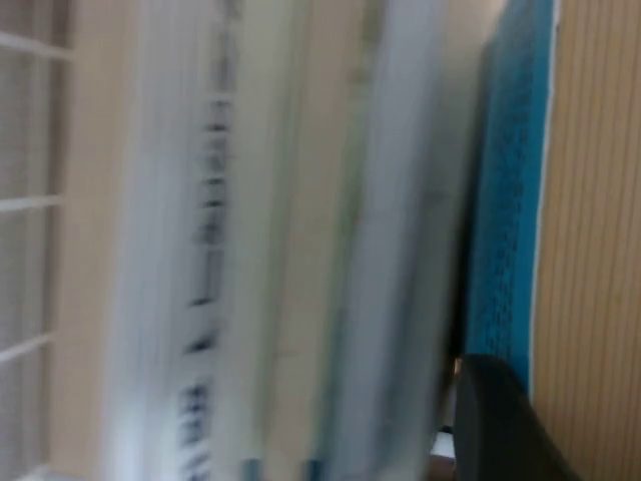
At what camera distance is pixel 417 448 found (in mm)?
153

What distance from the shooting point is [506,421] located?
0.085 metres

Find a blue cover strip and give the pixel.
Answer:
(506, 200)

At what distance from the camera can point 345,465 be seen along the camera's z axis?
154 millimetres

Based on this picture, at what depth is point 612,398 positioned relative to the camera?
9.6 centimetres

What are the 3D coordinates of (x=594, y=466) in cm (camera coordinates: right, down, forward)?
(4.5, 3.5, 9.8)

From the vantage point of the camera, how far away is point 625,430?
96mm

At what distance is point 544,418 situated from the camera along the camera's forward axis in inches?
3.87

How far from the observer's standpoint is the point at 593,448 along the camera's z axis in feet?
0.321

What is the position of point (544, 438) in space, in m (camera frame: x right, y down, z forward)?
(0.030, 0.025, 0.080)

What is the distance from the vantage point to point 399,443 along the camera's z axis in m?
0.154
